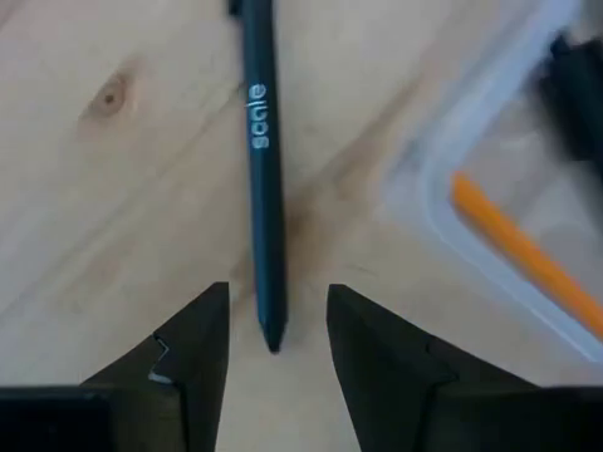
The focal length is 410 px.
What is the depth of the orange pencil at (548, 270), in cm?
14.1
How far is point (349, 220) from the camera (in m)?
0.138
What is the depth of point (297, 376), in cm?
14.1
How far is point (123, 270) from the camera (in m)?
0.132
